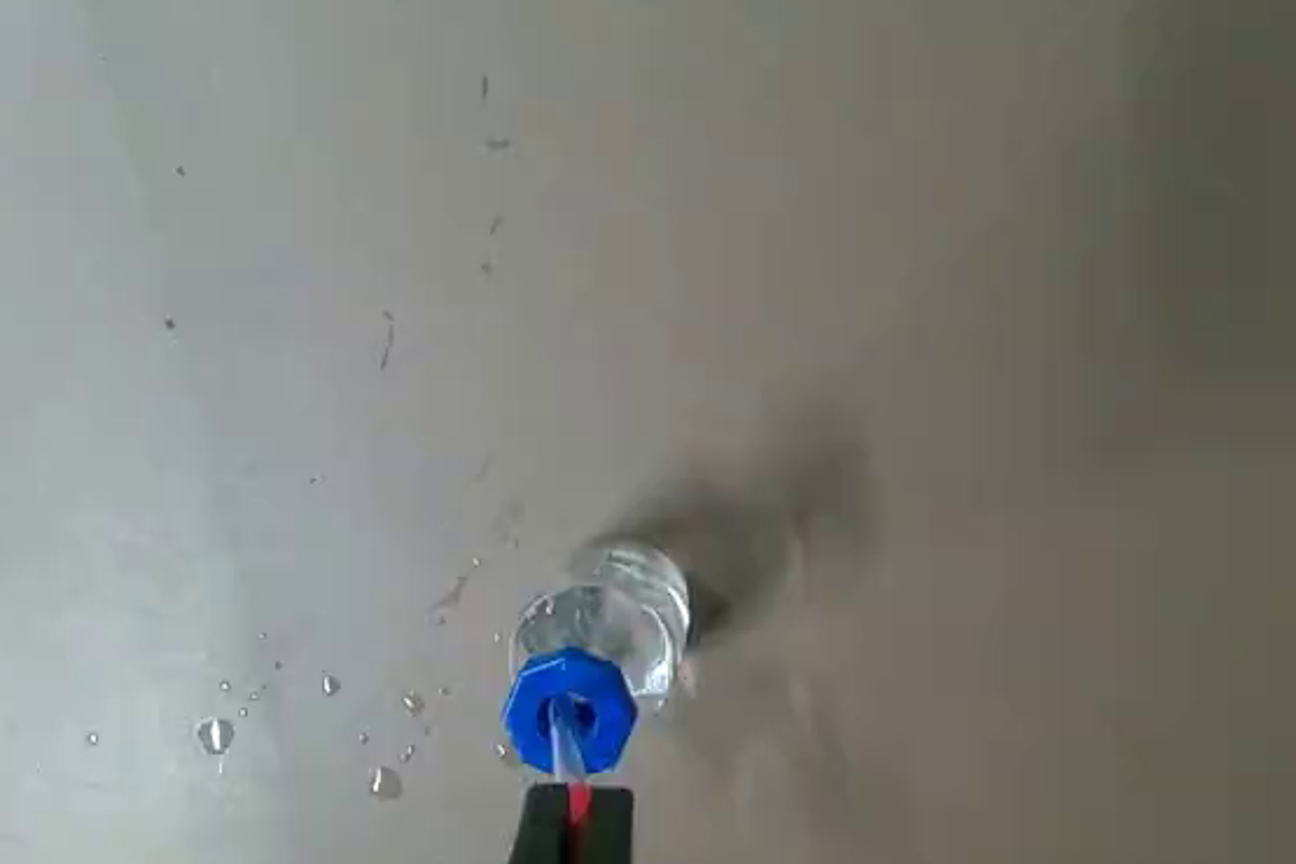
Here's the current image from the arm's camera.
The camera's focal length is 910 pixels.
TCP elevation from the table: 7.6 in
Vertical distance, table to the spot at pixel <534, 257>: 0.0 in
